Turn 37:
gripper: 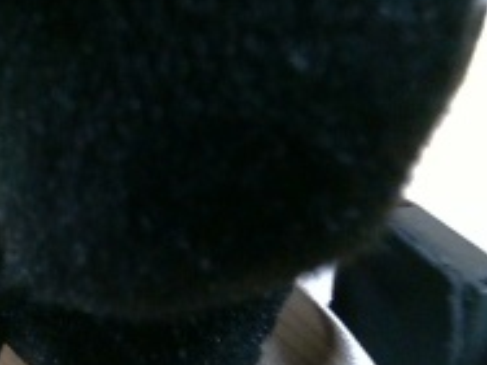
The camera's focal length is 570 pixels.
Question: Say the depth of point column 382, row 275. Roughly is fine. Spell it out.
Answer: Nine centimetres.

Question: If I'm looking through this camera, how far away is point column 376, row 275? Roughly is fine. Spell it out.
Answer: Nine centimetres.

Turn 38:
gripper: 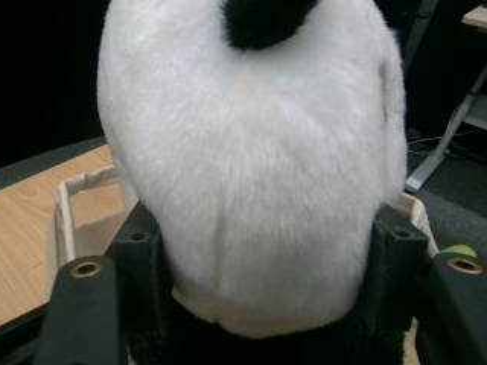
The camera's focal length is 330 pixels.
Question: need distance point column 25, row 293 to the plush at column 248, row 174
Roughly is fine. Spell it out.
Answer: Thirty-six centimetres.

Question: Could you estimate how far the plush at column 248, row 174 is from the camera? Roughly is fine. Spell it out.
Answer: Seven centimetres.

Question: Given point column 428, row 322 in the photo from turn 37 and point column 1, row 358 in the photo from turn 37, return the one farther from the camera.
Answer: Point column 1, row 358 in the photo from turn 37.

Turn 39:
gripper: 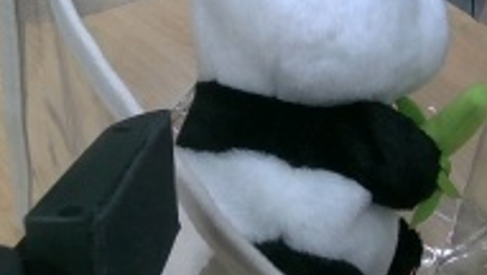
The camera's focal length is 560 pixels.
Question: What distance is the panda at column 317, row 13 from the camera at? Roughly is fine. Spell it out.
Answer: Eighteen centimetres.

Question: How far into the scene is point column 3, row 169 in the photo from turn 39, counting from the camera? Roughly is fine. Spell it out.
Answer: Thirty-five centimetres.

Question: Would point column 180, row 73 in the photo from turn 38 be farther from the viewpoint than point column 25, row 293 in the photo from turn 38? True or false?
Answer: False.

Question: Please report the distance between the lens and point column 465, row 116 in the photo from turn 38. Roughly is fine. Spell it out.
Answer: One hundred sixty-five centimetres.

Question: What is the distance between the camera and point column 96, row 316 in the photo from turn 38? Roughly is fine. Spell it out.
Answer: Five centimetres.

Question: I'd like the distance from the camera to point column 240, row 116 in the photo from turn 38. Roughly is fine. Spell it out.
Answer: Seven centimetres.

